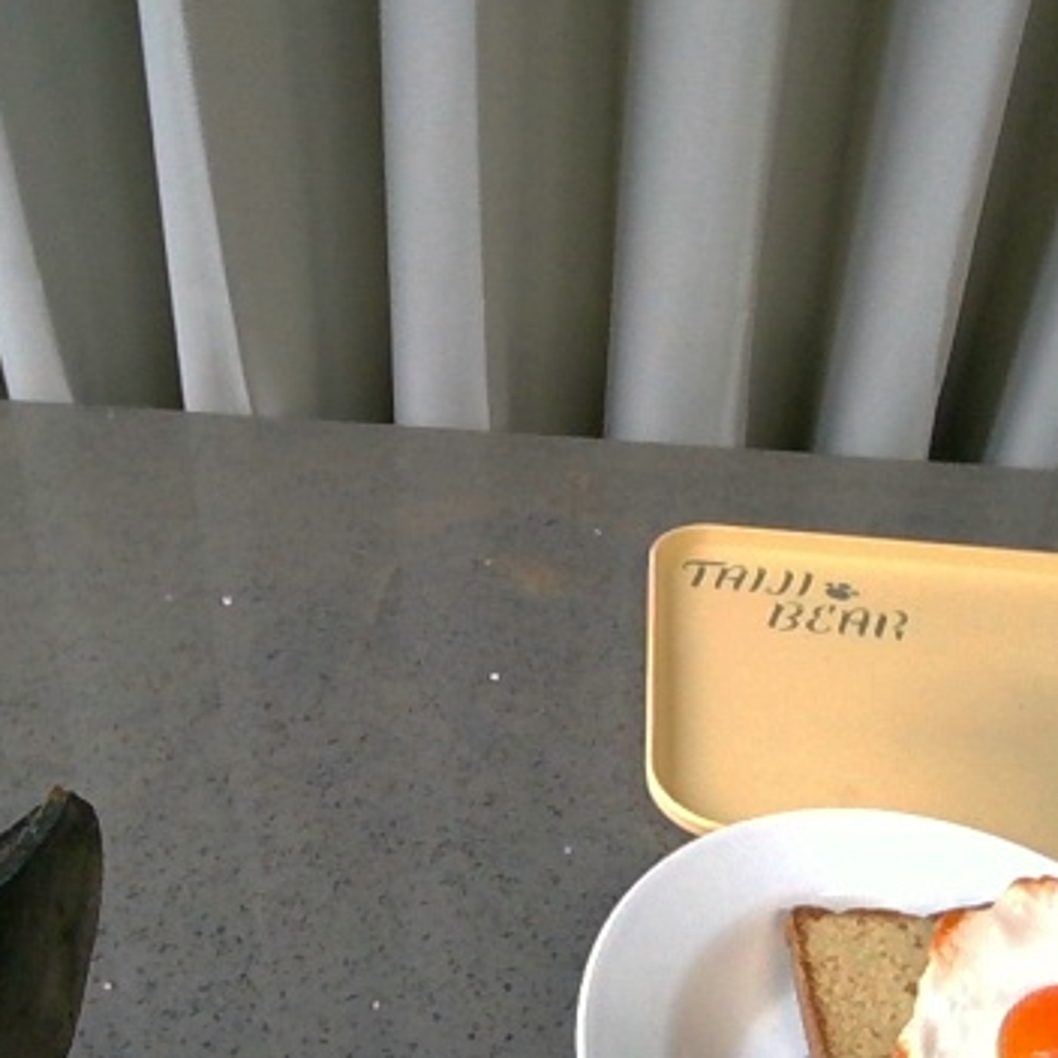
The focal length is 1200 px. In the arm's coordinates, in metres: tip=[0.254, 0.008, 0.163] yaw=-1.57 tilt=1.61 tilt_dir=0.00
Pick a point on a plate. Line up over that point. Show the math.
Plate: pixel (692, 1050)
Going straight down, the gripper lands: below the picture
Gap right in the picture ≈ 0.066 m
Gap up in the picture ≈ 0.167 m
Picture right, in the arm's axes = (cos(yaw), sin(yaw)) = (cos(-1.57), sin(-1.57)) = (0.001, -1.000)
Picture up, in the arm's axes = (-sin(yaw), cos(yaw)) = (1.000, 0.001)
Move = gap right × picture right + gap up × picture up = 0.066 × (0.001, -1.000) + 0.167 × (1.000, 0.001) = (0.167, -0.066) m
Goal = tip + move = (0.254, 0.008) + (0.167, -0.066) = (0.421, -0.058) m
Distance to move = √(0.167² + (-0.066)²) = 0.180 m
Lined up before moving (within 0.02 m)? 0.180 ≥ 0.02, so no
